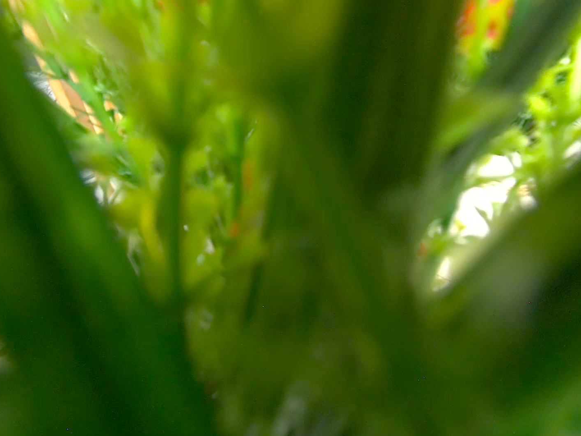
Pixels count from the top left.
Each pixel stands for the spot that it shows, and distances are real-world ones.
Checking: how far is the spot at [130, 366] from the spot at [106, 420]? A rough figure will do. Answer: Just about 2 centimeters.
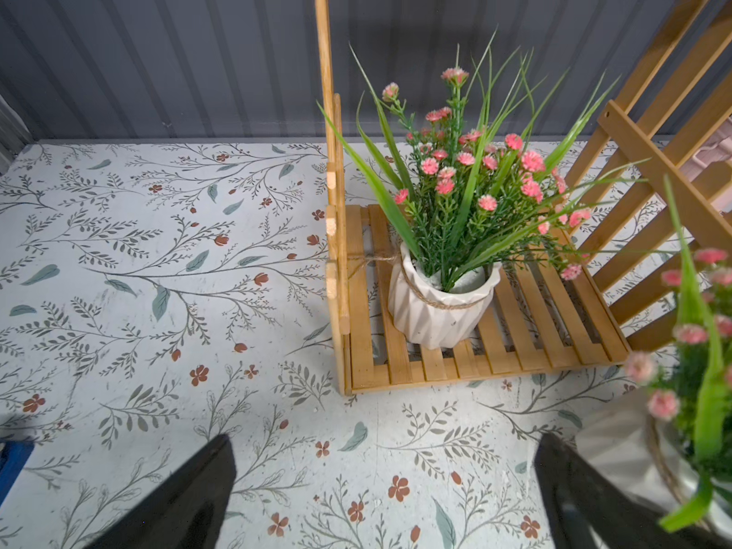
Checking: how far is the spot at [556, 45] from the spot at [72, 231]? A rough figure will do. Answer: Just about 68 centimeters.
